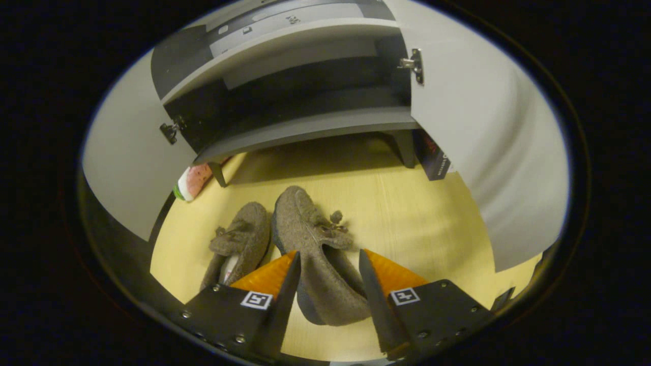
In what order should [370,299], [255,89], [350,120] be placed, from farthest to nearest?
1. [255,89]
2. [350,120]
3. [370,299]

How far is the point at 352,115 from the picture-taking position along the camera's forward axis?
0.800 ft

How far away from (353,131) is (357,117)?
3.4cm

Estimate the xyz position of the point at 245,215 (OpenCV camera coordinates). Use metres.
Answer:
(-0.127, 0.051, 0.233)

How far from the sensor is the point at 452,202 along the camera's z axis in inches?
8.70

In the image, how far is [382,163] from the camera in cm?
31.9

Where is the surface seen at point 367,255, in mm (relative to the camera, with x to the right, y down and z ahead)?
(35, 66, 124)

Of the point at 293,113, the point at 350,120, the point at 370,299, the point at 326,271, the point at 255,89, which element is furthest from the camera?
the point at 255,89

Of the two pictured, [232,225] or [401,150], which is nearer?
[232,225]

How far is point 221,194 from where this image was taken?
37.6 centimetres

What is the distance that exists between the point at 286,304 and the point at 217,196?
1.325ft

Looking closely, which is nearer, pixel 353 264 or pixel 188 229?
pixel 353 264

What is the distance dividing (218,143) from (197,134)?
74mm

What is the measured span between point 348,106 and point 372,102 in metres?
0.051

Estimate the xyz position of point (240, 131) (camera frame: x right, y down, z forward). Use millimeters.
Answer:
(-193, -142, 319)

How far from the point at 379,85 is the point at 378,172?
0.330 m

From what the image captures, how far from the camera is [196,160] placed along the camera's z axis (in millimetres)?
288

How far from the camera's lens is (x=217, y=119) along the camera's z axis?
36.6 centimetres

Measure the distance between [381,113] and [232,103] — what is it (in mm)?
487

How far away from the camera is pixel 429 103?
0.466 ft

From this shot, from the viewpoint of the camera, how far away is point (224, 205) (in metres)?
0.346

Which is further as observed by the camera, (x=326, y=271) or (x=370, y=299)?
(x=326, y=271)

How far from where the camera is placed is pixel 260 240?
0.217 meters
